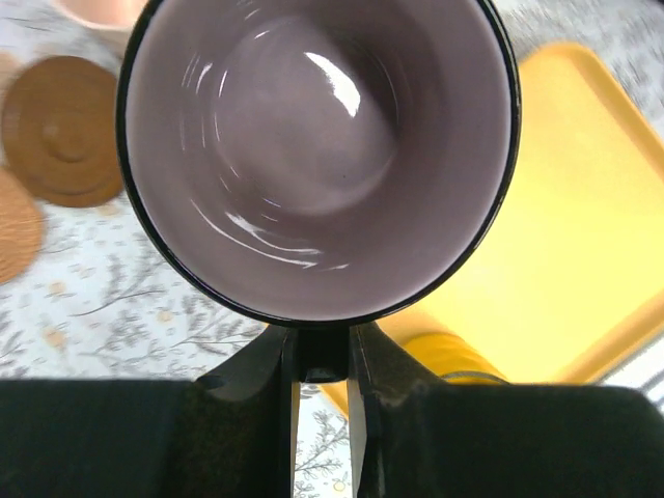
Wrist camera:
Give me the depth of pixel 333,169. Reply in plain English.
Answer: The camera depth at pixel 333,169 is 0.128 m.
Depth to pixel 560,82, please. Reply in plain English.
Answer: The distance from the camera to pixel 560,82 is 0.291 m.
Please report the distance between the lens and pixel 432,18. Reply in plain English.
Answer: Seen from the camera, pixel 432,18 lies at a depth of 0.092 m.
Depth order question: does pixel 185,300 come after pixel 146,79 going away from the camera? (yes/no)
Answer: Yes
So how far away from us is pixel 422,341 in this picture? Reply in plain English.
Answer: The depth of pixel 422,341 is 0.302 m.
